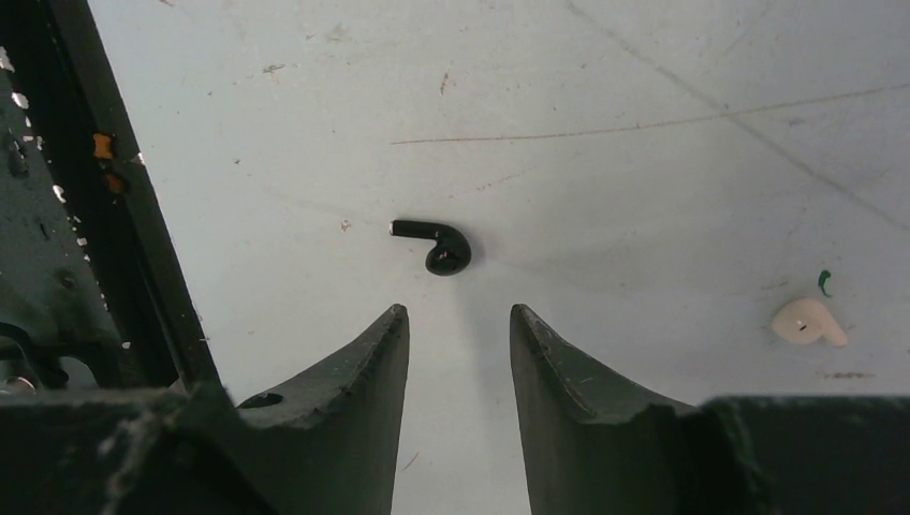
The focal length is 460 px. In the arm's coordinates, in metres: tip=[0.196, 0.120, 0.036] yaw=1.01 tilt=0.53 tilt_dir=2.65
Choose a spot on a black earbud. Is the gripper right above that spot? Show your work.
Black earbud: pixel (450, 254)
Where the gripper would land: (461, 274)
Offset right in the image ≈ -0.004 m
Offset up in the image ≈ 0.010 m
Image right, in the arm's axes = (cos(yaw), sin(yaw)) = (cos(1.01), sin(1.01)) = (0.532, 0.847)
Image up, in the arm's axes = (-sin(yaw), cos(yaw)) = (-0.847, 0.532)
Move = offset right · image right + offset up · image up = -0.004 · (0.532, 0.847) + 0.010 · (-0.847, 0.532) = (-0.011, 0.002) m
Goal = tip + move = (0.196, 0.120) + (-0.011, 0.002) = (0.185, 0.122) m
Distance to move = √((-0.011)² + 0.002²) = 0.011 m
Lined up (within 0.02 m)? 0.011 < 0.02, so yes
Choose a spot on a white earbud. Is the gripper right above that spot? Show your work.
White earbud: pixel (804, 322)
Where the gripper would land: (461, 274)
Offset right in the image ≈ 0.128 m
Offset up in the image ≈ -0.015 m
Image right, in the arm's axes = (cos(yaw), sin(yaw)) = (cos(1.01), sin(1.01)) = (0.532, 0.847)
Image up, in the arm's axes = (-sin(yaw), cos(yaw)) = (-0.847, 0.532)
Move = offset right · image right + offset up · image up = 0.128 · (0.532, 0.847) + (-0.015) · (-0.847, 0.532) = (0.081, 0.100) m
Goal = tip + move = (0.196, 0.120) + (0.081, 0.100) = (0.277, 0.220) m
Distance to move = √(0.081² + 0.100²) = 0.129 m
Lined up (within 0.02 m)? 0.129 ≥ 0.02, so no
